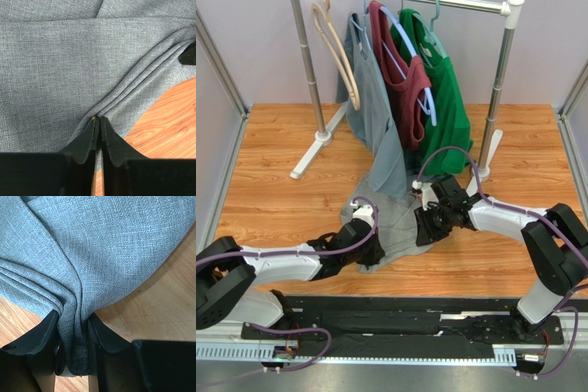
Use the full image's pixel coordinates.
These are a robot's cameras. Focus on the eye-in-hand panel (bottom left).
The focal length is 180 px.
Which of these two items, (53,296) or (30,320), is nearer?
(53,296)

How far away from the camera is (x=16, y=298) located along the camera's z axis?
0.16 m

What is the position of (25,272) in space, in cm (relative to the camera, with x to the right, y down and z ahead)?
(-6.4, -1.9, 14.6)

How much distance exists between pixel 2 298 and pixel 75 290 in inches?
3.76

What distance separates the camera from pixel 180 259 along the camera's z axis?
0.394ft

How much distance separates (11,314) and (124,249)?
0.457ft

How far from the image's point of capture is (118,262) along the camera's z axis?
0.13 meters

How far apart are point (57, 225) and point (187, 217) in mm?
85

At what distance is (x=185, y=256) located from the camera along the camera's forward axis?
11.9 centimetres

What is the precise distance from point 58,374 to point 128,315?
0.07 meters

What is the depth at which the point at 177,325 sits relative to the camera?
0.448ft

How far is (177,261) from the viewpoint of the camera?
0.12 metres

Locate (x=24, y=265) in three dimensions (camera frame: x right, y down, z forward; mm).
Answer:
(-65, -25, 149)

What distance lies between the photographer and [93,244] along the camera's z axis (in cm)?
12.9

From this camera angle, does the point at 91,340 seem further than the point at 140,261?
No

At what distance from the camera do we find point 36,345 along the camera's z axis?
7.2 cm

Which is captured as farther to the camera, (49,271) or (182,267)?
(49,271)

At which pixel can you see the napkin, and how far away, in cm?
(96, 245), 12.8 cm
